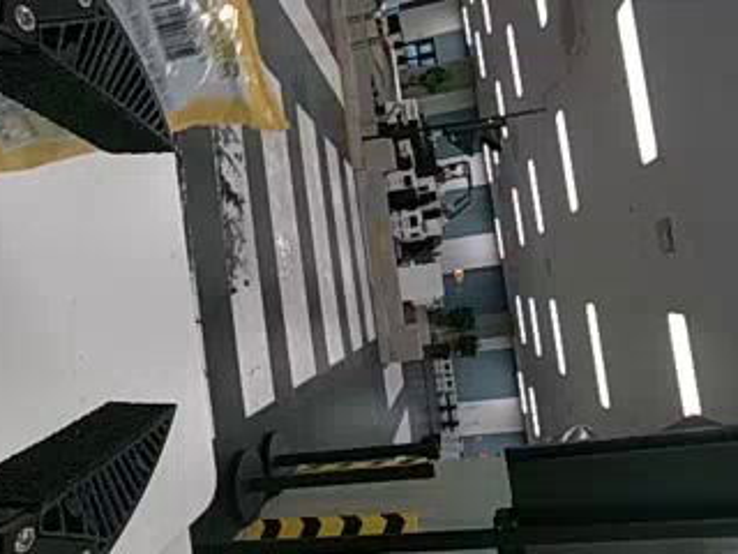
Tell me which of the spot at pixel x=639, y=437 and the spot at pixel x=437, y=513 is more distant from the lens.
Answer:
The spot at pixel x=437, y=513.
The spot at pixel x=437, y=513 and the spot at pixel x=275, y=465: distance (feet)?
Answer:
2.9ft.
Give me the range from the camera to the spot at pixel x=215, y=259. I need it in feet.
Answer:
7.8ft.
Ranking the spot at pixel x=614, y=446 and the spot at pixel x=275, y=465 by distance from the camera, which comes out farther?
Answer:
The spot at pixel x=275, y=465.
Okay, the spot at pixel x=298, y=485 versus the spot at pixel x=337, y=153: which one's closer to the camera?
Answer:
The spot at pixel x=298, y=485.
Determine the distance from the spot at pixel x=298, y=485 to the spot at pixel x=639, y=437. I need it in feet.
Answer:
4.7ft.
Roughly how far is the spot at pixel x=215, y=259 from the spot at pixel x=337, y=153 in the actual scene (feet)?
Answer:
11.9ft.
